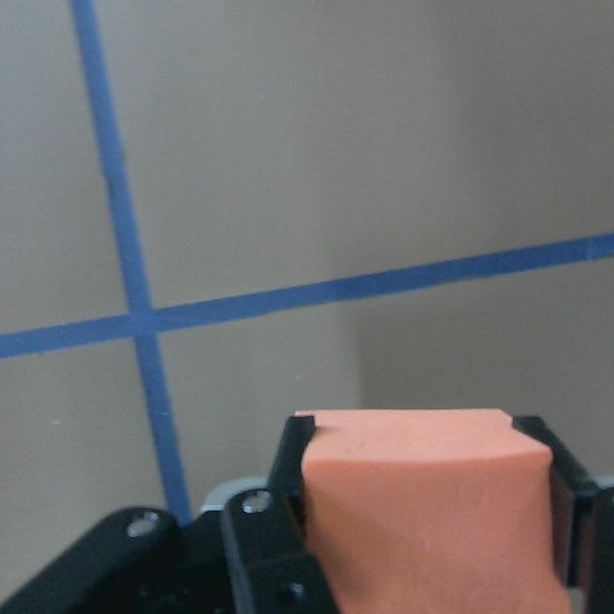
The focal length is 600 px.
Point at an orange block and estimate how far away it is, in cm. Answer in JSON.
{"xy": [427, 504], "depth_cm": 12.5}
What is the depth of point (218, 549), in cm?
10.1
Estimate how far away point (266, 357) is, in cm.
25.3
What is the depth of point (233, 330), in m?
0.253
